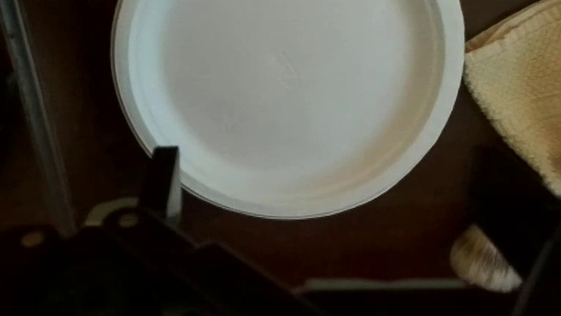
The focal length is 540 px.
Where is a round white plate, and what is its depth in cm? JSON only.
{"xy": [289, 28], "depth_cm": 40.1}
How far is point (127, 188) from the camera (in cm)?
47.2
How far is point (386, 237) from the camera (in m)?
0.471
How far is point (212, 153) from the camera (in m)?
0.445
